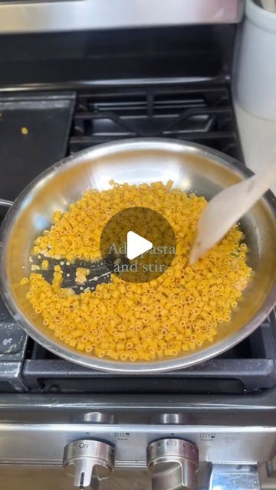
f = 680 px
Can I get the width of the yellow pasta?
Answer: 10.1 inches.
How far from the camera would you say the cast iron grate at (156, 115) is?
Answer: 38.8 inches.
